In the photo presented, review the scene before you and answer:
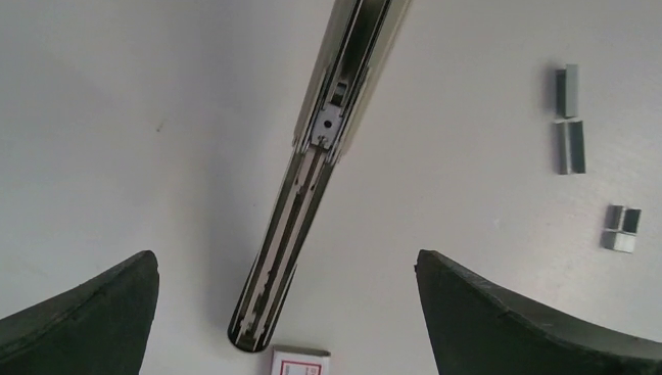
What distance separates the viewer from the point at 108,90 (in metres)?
0.293

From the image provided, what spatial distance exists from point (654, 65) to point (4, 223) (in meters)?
0.458

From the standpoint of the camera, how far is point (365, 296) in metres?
0.301

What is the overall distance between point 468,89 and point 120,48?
23.9 cm

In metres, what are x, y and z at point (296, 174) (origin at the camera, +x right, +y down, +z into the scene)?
(-0.018, -0.007, 0.229)

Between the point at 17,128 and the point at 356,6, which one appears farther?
the point at 17,128

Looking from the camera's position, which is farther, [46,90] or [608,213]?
[608,213]

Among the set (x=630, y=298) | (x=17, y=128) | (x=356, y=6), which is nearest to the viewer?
(x=356, y=6)

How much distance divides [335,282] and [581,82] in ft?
0.704

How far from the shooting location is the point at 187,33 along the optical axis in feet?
0.976

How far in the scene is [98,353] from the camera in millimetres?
96

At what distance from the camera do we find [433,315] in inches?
5.30

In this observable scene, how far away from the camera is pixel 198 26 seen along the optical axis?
29.8 centimetres

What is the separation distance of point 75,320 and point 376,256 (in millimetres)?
233

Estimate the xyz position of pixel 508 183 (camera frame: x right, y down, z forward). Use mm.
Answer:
(119, -2, 310)

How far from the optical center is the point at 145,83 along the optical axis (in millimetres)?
295

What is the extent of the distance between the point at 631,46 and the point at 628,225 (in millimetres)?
120

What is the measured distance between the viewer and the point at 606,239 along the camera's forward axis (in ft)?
1.029

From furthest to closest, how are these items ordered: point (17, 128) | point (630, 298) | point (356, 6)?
point (630, 298) → point (17, 128) → point (356, 6)

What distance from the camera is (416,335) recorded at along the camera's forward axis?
0.304 meters

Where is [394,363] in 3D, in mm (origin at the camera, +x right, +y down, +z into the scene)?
(44, 121, 302)

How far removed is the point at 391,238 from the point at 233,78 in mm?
153

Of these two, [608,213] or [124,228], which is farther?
[608,213]
